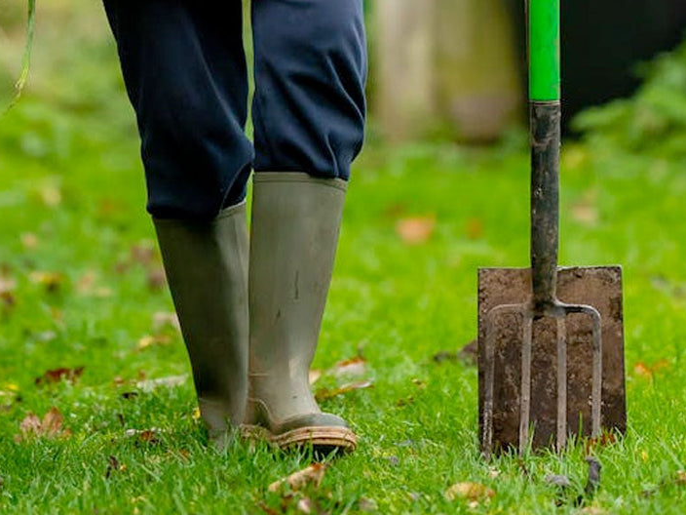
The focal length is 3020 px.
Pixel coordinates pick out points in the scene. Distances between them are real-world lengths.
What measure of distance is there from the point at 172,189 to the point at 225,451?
540 millimetres

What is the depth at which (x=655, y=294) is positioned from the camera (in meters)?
10.1

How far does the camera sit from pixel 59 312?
10.1 metres

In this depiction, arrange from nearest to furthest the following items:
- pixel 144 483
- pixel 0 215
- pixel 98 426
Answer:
pixel 144 483, pixel 98 426, pixel 0 215

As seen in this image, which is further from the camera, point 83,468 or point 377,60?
point 377,60

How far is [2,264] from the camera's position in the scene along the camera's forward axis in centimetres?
1175

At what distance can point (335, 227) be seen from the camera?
18.5 feet

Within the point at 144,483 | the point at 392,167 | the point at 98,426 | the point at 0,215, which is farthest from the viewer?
the point at 392,167

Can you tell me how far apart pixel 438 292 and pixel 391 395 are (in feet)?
10.4

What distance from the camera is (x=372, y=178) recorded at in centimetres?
1562

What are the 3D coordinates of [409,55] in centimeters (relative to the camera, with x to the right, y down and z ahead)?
(38, -116, 1728)

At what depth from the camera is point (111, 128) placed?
20.6m

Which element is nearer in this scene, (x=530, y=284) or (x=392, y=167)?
(x=530, y=284)

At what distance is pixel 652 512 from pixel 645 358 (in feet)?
10.1

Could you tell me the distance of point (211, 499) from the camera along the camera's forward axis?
5.00 meters

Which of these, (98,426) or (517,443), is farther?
(98,426)

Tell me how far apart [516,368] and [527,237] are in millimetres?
7224

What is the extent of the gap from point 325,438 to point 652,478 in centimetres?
62

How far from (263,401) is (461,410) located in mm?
1174

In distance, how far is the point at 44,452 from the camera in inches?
234

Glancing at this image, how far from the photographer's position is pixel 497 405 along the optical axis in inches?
224

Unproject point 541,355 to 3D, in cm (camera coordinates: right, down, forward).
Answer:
(37, 18, 571)

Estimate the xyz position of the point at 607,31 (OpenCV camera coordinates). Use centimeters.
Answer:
(151, -129, 1730)
